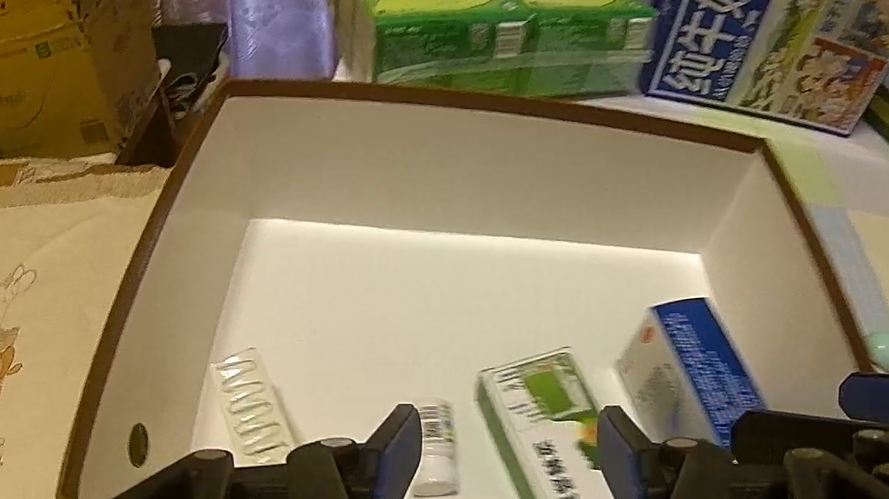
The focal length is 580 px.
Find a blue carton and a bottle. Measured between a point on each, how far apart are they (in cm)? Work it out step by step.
Blue carton: pixel (694, 377), depth: about 28.4 cm
Bottle: pixel (437, 446), depth: about 28.2 cm
Gap in the image plane: about 13.6 cm
Depth gap = 28.4 - 28.2 = 0.2 cm
Straight-line distance = sqrt(gap in the image plane^2 + depth gap^2) = sqrt(13.6^2 + 0.2^2) = 13.6 cm
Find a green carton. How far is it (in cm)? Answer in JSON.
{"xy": [552, 449], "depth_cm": 28.4}
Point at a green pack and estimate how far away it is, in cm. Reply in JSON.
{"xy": [487, 11], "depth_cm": 43.3}
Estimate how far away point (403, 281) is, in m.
0.372
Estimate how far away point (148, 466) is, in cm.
21.8
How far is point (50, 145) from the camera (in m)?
0.770
